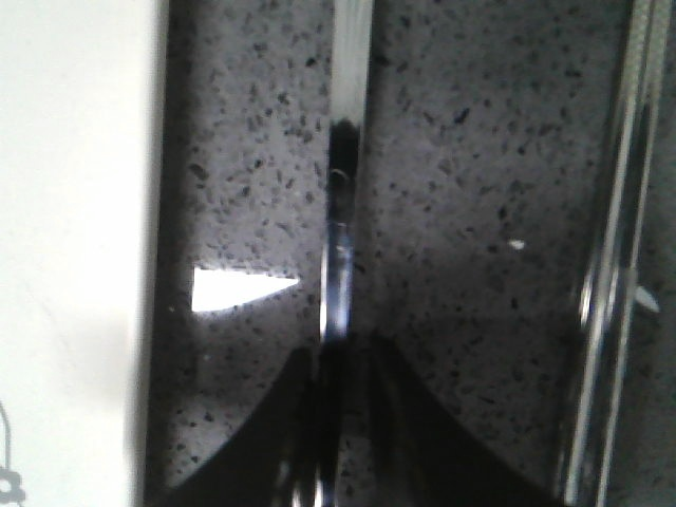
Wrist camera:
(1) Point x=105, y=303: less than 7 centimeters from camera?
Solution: no
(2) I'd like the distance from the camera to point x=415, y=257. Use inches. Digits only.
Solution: 4.7
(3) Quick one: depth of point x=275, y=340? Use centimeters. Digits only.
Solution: 12.6
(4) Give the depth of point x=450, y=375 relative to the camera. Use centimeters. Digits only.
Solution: 12.3
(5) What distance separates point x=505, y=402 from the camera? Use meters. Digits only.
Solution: 0.123
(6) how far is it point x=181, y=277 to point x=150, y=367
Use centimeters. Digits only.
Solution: 2.4
